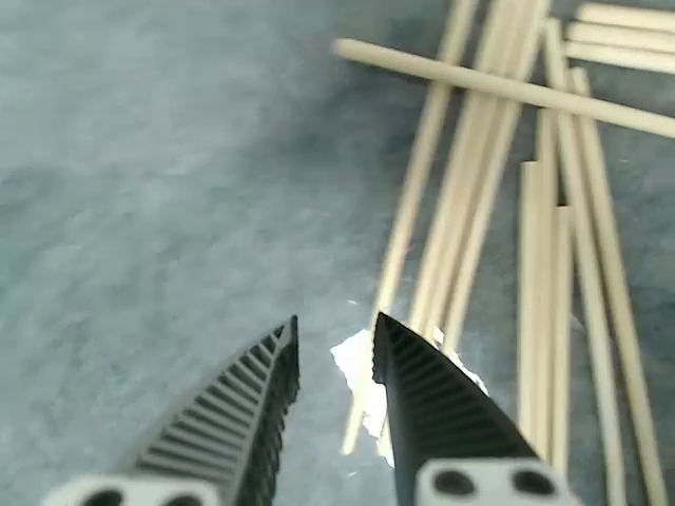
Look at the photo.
Tell me the distance from the viewpoint to the point at <116, 237>. (in centimeters)
19.2cm
How far off is the point at <226, 396> from whoever took this picture in centimeters?
9.7cm
From where the camera sits, does the point at <243, 473> lie nearer than the point at <405, 140>?
yes
